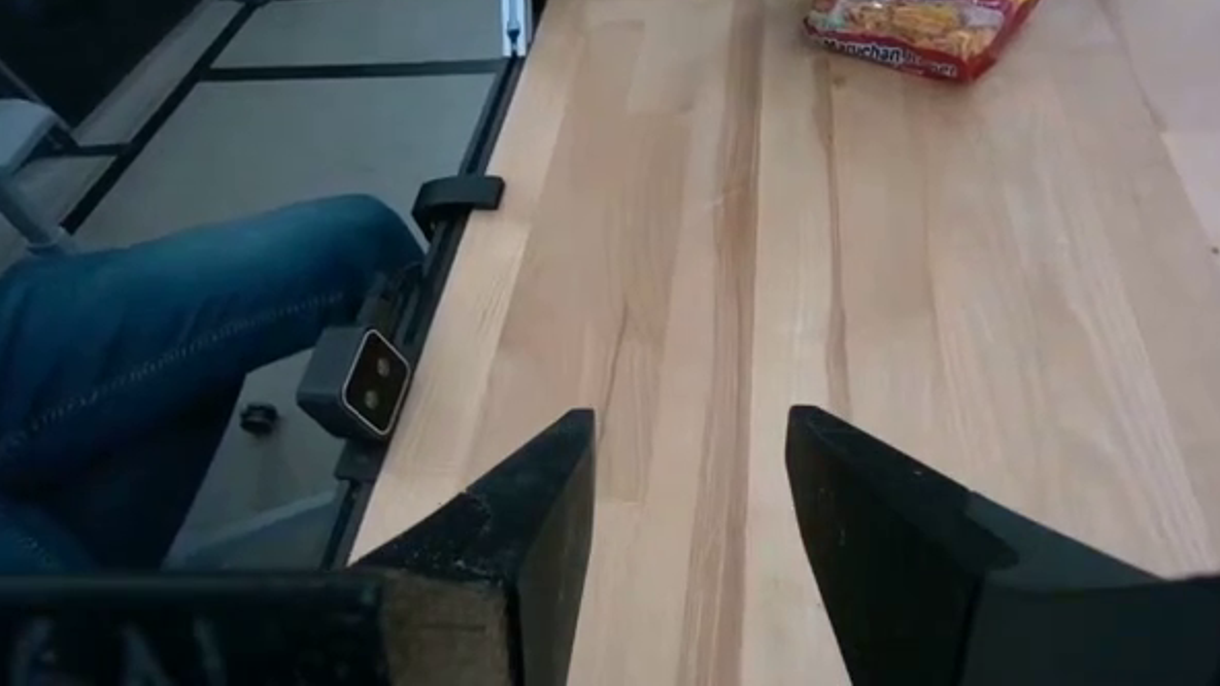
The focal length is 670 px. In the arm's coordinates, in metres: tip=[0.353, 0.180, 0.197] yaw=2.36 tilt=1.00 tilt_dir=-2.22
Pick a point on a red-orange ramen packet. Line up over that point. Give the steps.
Red-orange ramen packet: at (918, 15)
Going straight down, the gripper lands at: (746, 651)
Error right in the picture: about 0.150 m
Error up in the picture: about 0.373 m
Picture right, in the arm's axes = (cos(yaw), sin(yaw)) = (cos(2.36), sin(2.36)) = (-0.710, 0.704)
Picture up, in the arm's axes = (-sin(yaw), cos(yaw)) = (-0.704, -0.710)
Move = error right * picture right + error up * picture up = 0.150 * (-0.710, 0.704) + 0.373 * (-0.704, -0.710) = (-0.369, -0.159) m
Goal = tip + move = (0.353, 0.180) + (-0.369, -0.159) = (-0.016, 0.021) m
Length of the move = sqrt((-0.369)^2 + (-0.159)^2) = 0.402 m
Already lined up (within 0.02 m)? 0.402 >= 0.02, so no
